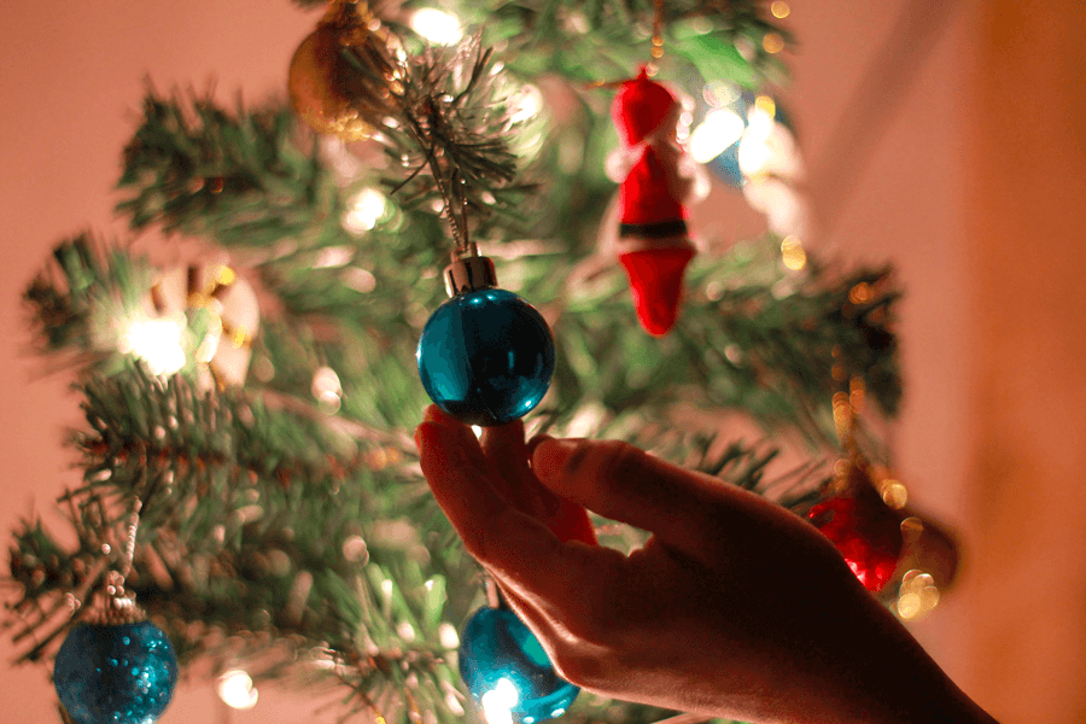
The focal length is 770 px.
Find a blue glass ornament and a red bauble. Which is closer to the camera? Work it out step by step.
Blue glass ornament: pixel (486, 356), depth ≈ 21.2 cm
Red bauble: pixel (863, 533), depth ≈ 30.0 cm
Depths: 21.2 < 30.0
Answer: blue glass ornament
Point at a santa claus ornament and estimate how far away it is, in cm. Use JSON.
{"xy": [650, 199], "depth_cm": 29.3}
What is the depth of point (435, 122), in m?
0.235
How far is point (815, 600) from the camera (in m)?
0.194
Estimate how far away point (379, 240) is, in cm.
37.1
